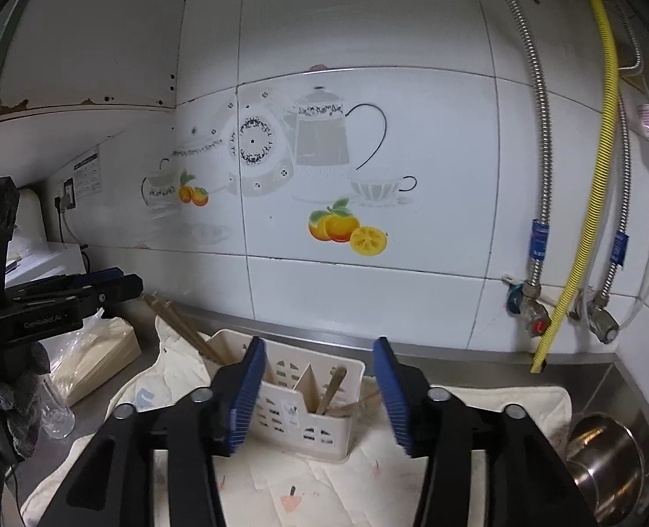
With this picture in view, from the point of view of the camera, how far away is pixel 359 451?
30.5cm

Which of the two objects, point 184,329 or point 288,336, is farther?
point 288,336

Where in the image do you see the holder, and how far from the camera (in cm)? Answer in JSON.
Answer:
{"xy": [305, 413], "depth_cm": 25.8}

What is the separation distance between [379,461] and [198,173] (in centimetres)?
48.7

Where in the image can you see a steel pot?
(606, 464)

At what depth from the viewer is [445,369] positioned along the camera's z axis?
330mm

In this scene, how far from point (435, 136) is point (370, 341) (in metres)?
0.281

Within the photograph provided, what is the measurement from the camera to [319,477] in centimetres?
26.6

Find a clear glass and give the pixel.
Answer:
(54,417)

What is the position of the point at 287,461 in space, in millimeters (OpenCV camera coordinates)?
(-48, 260, 291)

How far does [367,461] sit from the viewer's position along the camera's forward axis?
28.8 centimetres

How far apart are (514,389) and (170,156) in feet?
2.121

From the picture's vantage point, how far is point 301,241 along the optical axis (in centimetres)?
35.9

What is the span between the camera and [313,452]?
11.39 inches

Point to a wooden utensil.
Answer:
(333, 389)

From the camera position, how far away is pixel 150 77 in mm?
274

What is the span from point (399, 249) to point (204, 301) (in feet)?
1.118

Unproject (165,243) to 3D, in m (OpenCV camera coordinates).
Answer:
(-0.287, -0.039, 0.436)

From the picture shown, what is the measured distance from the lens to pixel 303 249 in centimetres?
36.2

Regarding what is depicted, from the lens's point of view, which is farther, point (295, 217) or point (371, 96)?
point (295, 217)

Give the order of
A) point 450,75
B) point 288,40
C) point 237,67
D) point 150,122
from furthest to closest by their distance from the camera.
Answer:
1. point 150,122
2. point 237,67
3. point 288,40
4. point 450,75
